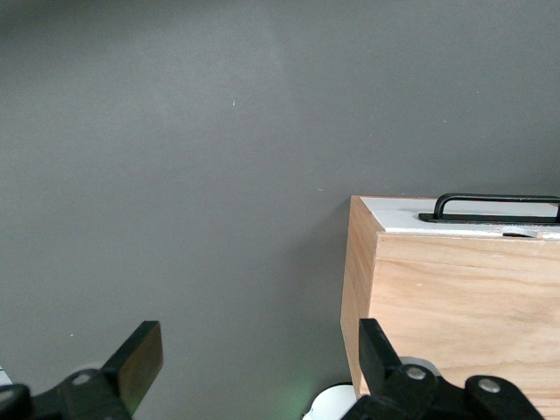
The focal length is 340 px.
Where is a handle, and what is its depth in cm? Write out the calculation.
Location: (438, 216)
Endpoints: (489, 194), (489, 223)
Size in the image = 223 − 194 = 29 px
True size ≈ 3.8 cm
Distance = focal length × true size ÷ size in the image = 340 × 3.8 ÷ 29 = 44.6 cm
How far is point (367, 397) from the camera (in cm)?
9.0
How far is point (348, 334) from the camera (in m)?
0.566
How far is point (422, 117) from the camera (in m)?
0.554
